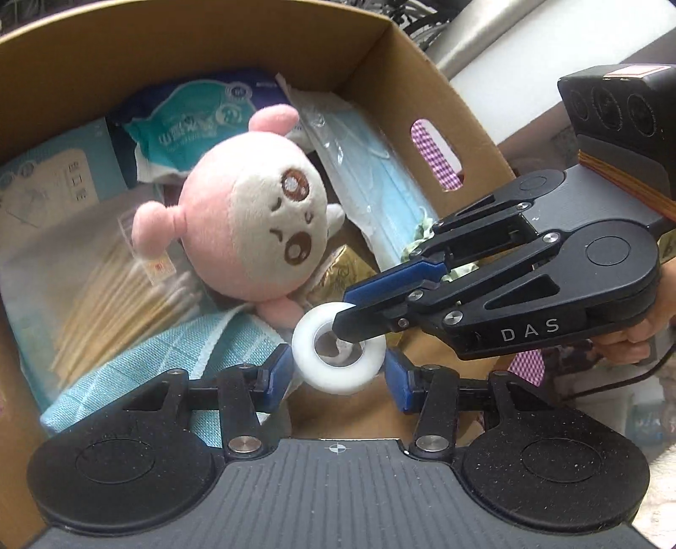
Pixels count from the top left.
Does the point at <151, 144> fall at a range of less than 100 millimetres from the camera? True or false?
False
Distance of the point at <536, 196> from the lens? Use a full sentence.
The point at <536, 196> sits 128 millimetres from the camera.
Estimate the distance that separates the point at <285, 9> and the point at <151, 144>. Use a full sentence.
The segment joining the point at <285, 9> and the point at <151, 144> has a length of 136 millimetres.
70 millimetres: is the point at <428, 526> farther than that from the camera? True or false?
False
